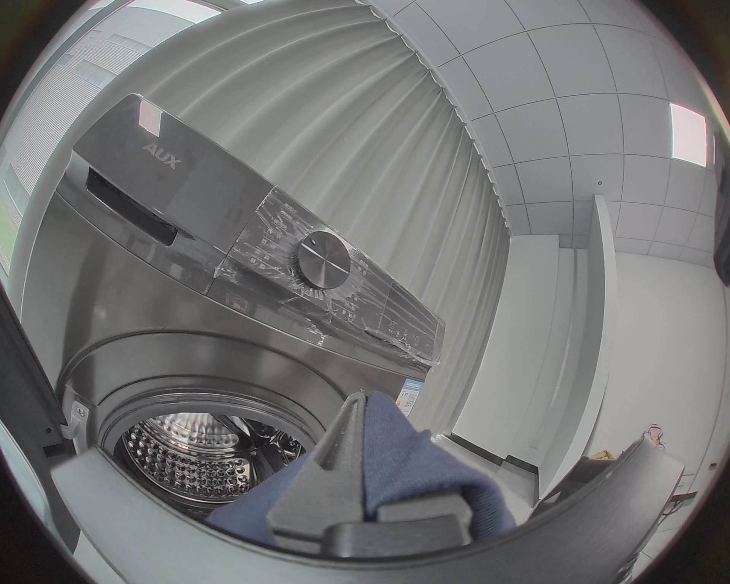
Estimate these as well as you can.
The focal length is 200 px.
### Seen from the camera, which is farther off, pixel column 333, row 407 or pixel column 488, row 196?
pixel column 488, row 196

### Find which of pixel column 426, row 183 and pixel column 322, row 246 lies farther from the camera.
pixel column 426, row 183

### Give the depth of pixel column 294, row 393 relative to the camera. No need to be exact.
0.21 m

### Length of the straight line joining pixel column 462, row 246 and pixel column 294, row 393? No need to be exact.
1.60 m

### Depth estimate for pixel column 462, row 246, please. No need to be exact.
1.46 m

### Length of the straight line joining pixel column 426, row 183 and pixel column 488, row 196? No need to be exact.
1.25 m

